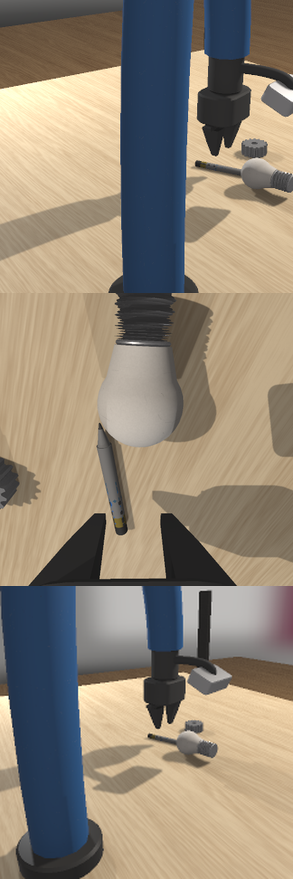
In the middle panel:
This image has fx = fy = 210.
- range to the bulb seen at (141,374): 87 mm.
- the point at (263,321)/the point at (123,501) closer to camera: The point at (263,321).
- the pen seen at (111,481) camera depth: 142 mm.
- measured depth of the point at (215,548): 188 mm.
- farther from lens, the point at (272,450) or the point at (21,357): The point at (272,450).
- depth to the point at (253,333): 117 mm.
